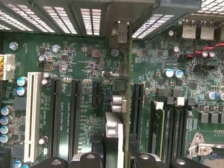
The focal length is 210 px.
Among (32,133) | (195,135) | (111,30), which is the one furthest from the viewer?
(195,135)

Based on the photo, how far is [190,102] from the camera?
0.649 ft

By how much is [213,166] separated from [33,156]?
7.22 inches

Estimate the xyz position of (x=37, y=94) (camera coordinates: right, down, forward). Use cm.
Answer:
(-7.1, 1.0, 19.4)

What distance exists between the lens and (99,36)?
19.2 cm

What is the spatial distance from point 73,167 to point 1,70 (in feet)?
0.373

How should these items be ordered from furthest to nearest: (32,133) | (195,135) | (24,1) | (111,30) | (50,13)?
(195,135) → (32,133) → (111,30) → (50,13) → (24,1)

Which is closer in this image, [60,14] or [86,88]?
[60,14]

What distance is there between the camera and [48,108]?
0.668 ft

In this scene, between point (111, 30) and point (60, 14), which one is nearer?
point (60, 14)

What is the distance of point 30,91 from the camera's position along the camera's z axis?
19.0 centimetres

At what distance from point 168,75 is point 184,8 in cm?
11.0

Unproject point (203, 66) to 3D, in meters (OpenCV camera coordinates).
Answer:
(0.089, -0.017, 0.201)

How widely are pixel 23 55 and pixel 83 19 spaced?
3.79 inches

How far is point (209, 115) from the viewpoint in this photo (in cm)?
21.2

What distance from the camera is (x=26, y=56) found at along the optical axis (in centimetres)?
20.0

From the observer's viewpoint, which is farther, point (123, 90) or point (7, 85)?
point (7, 85)

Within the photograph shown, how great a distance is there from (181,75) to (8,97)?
17.3 cm

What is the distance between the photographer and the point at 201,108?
0.708 feet

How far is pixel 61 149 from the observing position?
208mm

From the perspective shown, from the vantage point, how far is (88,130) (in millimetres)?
209

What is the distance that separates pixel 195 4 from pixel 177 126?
0.470 ft

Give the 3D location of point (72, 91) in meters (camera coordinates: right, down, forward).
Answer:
(-0.039, 0.008, 0.203)
